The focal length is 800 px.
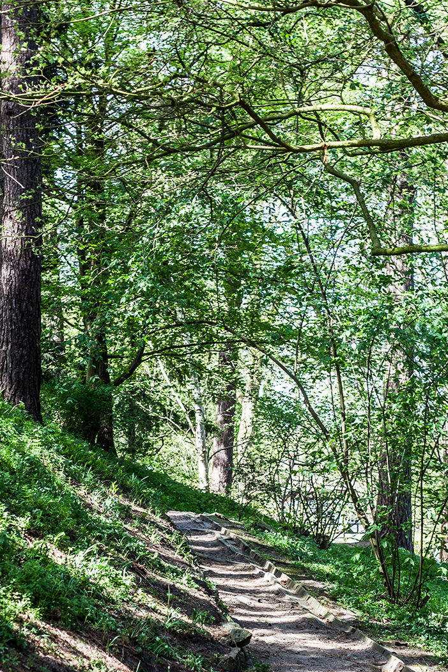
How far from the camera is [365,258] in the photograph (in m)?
11.0

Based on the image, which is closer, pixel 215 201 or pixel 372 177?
pixel 215 201

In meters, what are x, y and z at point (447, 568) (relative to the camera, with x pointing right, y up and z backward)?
(3.93, -4.10, -13.95)

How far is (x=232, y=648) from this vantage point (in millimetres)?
7918

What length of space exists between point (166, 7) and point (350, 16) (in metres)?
2.82

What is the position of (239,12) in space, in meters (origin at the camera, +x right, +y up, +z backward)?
(0.14, 3.15, -8.28)

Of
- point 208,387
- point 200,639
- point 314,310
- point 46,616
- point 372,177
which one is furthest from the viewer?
point 208,387

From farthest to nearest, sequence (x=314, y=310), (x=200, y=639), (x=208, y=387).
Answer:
(x=208, y=387) → (x=314, y=310) → (x=200, y=639)

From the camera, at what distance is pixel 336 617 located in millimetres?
10219

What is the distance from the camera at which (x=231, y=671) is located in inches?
297

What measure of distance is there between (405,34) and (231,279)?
20.6 ft

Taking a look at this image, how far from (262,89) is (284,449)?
942 cm

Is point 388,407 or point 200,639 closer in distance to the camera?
point 200,639

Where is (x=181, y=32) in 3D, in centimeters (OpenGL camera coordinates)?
(-42, 285, -791)

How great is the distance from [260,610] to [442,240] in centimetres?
535

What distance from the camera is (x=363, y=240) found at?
10694mm

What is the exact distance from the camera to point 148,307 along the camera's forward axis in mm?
13158

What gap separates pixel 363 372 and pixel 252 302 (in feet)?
12.2

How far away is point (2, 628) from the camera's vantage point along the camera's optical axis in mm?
5453

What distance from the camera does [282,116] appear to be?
7.57m

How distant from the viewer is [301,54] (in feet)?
27.5

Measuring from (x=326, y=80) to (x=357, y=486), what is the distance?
5460 mm

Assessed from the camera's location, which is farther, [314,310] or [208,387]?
[208,387]
